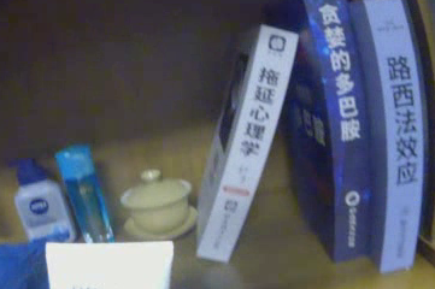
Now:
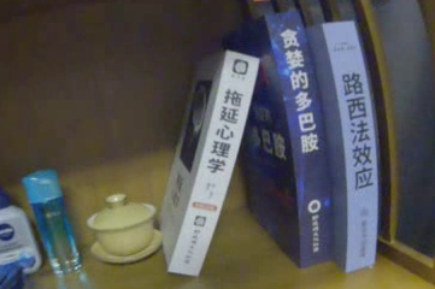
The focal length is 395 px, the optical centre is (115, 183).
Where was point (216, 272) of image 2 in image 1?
[248, 259]
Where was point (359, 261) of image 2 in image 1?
[395, 262]
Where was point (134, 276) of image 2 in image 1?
hidden
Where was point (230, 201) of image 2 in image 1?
[269, 182]
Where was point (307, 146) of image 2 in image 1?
[348, 133]
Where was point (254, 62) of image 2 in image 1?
[293, 38]
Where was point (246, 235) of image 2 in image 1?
[284, 219]
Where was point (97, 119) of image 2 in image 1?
[136, 93]
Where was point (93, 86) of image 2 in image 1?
[132, 58]
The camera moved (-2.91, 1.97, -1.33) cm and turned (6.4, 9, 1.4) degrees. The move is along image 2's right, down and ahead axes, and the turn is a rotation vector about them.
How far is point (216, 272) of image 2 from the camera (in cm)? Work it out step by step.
Match in image 1: (248, 259)
Lens distortion: too large to triangulate
Estimated depth: about 38.8 cm
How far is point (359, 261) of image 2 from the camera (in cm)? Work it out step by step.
Match in image 1: (395, 262)
Lens distortion: too large to triangulate
Estimated depth: about 31.1 cm
